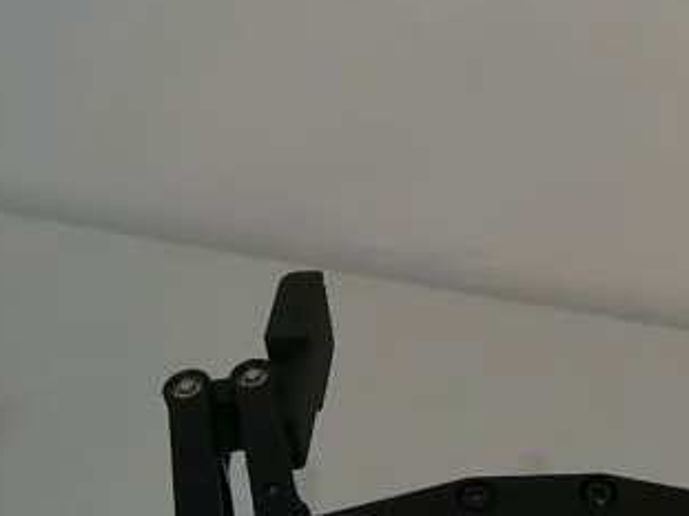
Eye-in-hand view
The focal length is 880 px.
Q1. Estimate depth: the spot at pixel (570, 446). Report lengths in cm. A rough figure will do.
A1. 36

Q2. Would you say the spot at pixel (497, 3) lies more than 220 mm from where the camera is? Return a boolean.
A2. true

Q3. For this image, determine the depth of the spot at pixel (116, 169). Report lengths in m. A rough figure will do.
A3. 0.56

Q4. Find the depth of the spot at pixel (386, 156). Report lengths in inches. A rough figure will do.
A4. 19

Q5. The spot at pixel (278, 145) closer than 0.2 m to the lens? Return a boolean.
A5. false

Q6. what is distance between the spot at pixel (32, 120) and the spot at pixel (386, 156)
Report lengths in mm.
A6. 233

